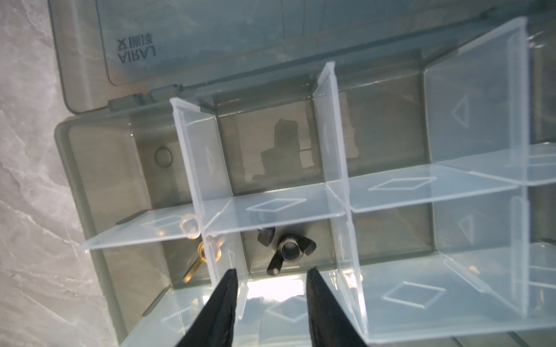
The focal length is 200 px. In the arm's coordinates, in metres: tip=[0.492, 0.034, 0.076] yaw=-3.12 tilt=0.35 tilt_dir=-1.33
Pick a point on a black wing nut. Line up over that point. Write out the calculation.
Black wing nut: pixel (288, 251)
Where the gripper would land: (280, 228)
Gap right in the picture ~ 0.008 m
Gap up in the picture ~ -0.014 m
Picture right, in the arm's axes = (cos(yaw), sin(yaw)) = (cos(-3.12), sin(-3.12)) = (-1.000, -0.022)
Picture up, in the arm's axes = (-sin(yaw), cos(yaw)) = (0.022, -1.000)
Move = gap right * picture right + gap up * picture up = 0.008 * (-1.000, -0.022) + (-0.014) * (0.022, -1.000) = (-0.008, 0.014) m
New position = tip + move = (0.492, 0.034) + (-0.008, 0.014) = (0.484, 0.048) m
Distance to move = sqrt((-0.008)**2 + 0.014**2) = 0.016 m
Already lined up (within 0.02 m)? 0.016 < 0.02, so yes
